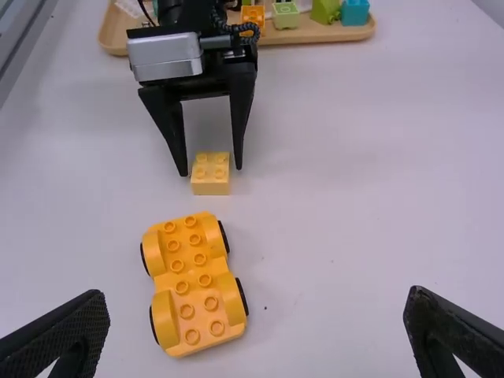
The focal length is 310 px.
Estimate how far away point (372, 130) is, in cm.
32.2
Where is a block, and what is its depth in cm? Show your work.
Location: (210, 167)
Edge pixels: (210, 153), (210, 194)
Size in pixels = 194 - 153 = 41 px
True size ≈ 3.7 cm
Depth = focal length · true size / size in pixels = 310 · 3.7 / 41 = 28.0 cm
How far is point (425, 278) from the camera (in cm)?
23.1
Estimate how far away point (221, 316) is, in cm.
19.5
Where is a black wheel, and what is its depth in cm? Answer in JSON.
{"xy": [240, 289], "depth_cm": 20.9}
